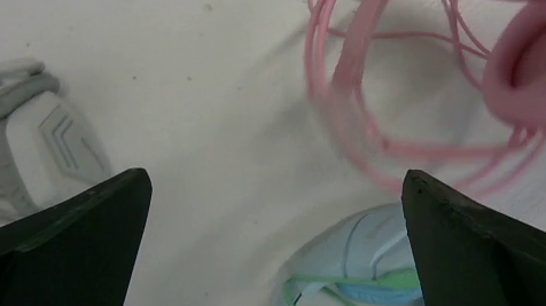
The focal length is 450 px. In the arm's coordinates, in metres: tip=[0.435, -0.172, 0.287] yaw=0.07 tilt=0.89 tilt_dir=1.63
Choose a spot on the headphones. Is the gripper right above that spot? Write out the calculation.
Headphones: pixel (8, 150)
Going straight down, the gripper lands at: (286, 145)
Offset right in the image ≈ -0.210 m
Offset up in the image ≈ 0.003 m
Image right, in the arm's axes = (cos(yaw), sin(yaw)) = (cos(0.07), sin(0.07)) = (0.998, 0.070)
Image up, in the arm's axes = (-sin(yaw), cos(yaw)) = (-0.070, 0.998)
Move = offset right · image right + offset up · image up = -0.210 · (0.998, 0.070) + 0.003 · (-0.070, 0.998) = (-0.210, -0.012) m
Goal = tip + move = (0.435, -0.172) + (-0.210, -0.012) = (0.225, -0.184) m
Distance to move = √((-0.210)² + (-0.012)²) = 0.210 m
Lined up (within 0.02 m)? 0.210 ≥ 0.02, so no
